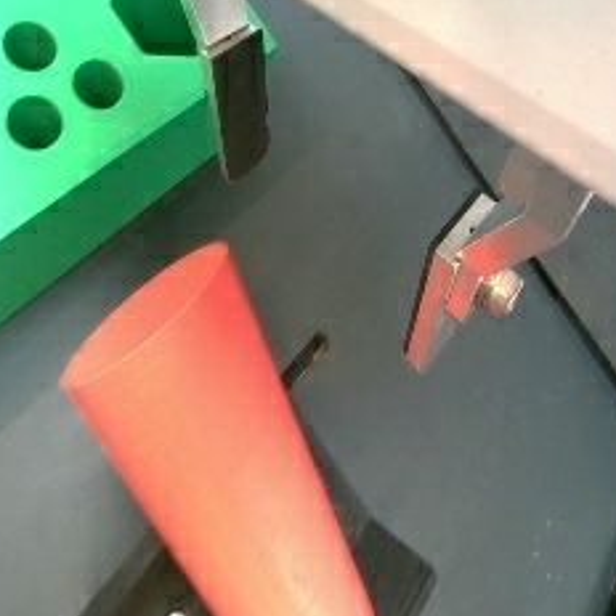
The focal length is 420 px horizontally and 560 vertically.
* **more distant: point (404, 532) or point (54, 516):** point (404, 532)
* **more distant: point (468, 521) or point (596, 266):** point (596, 266)
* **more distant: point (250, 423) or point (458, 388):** point (458, 388)
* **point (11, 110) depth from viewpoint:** 18.1 centimetres
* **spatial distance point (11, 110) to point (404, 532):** 25.4 centimetres
